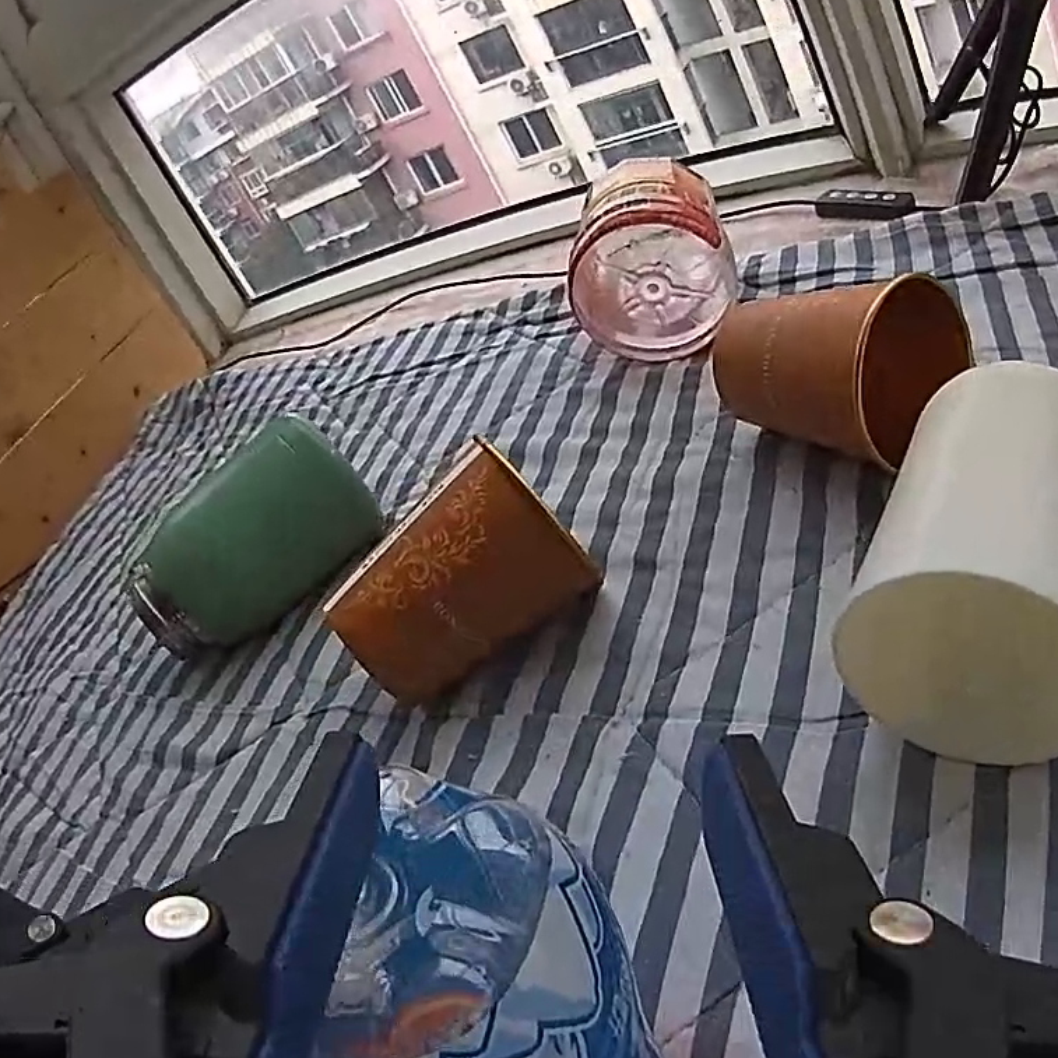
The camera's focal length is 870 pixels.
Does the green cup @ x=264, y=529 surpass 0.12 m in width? No
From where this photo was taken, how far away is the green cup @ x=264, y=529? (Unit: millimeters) 389
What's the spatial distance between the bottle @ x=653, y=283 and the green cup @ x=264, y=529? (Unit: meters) 0.223
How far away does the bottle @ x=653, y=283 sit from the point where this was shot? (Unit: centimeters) 41.5
